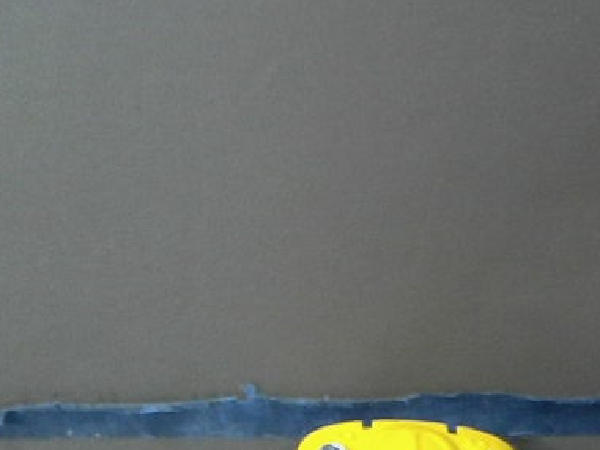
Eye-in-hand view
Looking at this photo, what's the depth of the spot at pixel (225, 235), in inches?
~7 in
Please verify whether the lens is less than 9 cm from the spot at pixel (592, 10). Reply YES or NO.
NO
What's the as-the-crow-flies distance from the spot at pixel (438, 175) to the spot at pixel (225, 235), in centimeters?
~5 cm
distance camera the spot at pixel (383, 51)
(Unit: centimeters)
~17 cm
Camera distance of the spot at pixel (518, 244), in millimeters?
~166 mm
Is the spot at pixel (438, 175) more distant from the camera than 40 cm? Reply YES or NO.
NO
